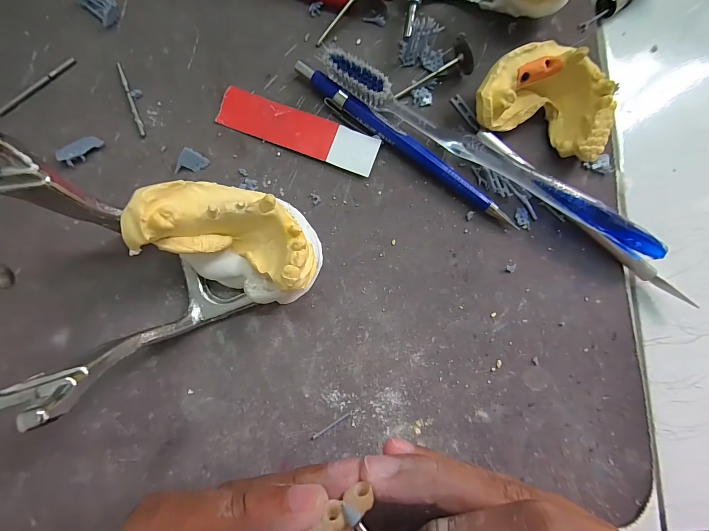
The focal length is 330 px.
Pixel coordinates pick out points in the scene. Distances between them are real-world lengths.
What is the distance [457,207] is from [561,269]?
0.063 m

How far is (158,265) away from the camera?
0.519ft

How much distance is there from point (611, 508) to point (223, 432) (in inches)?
7.22

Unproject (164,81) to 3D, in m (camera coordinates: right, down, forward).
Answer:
(-0.099, -0.096, 0.173)

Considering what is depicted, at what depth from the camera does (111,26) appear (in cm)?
17.4

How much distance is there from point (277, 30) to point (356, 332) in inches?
6.60

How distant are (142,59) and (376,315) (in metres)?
0.180

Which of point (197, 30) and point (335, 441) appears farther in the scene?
point (197, 30)

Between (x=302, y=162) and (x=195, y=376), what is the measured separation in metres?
0.116

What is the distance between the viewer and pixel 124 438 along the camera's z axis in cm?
14.8

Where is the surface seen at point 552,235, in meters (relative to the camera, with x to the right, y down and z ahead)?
(0.104, -0.016, 0.174)

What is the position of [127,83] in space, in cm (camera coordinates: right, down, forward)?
(-11.6, -9.3, 17.0)

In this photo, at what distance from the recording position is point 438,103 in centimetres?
18.2

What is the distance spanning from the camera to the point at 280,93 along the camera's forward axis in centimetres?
17.6

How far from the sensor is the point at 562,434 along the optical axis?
162 mm

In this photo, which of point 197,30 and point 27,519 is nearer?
point 27,519

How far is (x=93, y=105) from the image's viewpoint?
0.549 ft

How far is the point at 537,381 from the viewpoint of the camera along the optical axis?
0.539ft

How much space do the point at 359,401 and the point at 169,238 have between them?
110 millimetres

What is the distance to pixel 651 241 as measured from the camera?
157mm

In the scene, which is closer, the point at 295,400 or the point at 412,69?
the point at 295,400
